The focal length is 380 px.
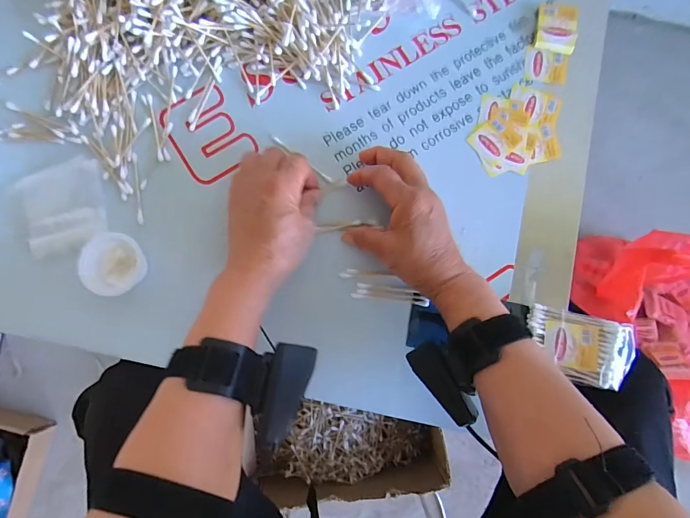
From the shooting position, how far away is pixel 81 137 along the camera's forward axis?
37.4cm

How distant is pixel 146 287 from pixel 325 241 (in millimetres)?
175

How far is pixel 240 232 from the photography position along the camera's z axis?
310mm

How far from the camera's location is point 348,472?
26.75 inches

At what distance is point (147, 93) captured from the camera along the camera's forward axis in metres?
0.385

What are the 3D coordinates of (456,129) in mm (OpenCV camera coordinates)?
(113, -131, 383)

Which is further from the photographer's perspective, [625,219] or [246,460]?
[625,219]

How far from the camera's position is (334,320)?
0.373 metres

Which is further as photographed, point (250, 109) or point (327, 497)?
point (327, 497)

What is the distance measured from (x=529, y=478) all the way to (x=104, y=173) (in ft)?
1.409

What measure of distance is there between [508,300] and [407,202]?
0.148 metres

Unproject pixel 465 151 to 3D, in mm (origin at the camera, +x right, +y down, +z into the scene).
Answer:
(122, -109, 382)

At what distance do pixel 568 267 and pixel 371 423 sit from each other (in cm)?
47.5

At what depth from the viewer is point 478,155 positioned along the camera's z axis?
1.249ft

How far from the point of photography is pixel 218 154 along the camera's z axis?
382 mm

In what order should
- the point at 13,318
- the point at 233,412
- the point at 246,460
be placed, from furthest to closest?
the point at 246,460, the point at 13,318, the point at 233,412

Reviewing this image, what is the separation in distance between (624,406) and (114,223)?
48.2 cm

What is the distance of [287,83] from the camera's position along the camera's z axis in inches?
15.33

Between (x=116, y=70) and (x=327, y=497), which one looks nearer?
(x=116, y=70)

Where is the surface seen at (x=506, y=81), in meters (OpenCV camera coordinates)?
(0.167, -0.184, 0.390)

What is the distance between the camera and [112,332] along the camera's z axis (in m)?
0.353

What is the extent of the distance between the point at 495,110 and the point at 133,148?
362 millimetres

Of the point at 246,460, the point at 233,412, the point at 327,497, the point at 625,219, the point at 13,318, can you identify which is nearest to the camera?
the point at 233,412
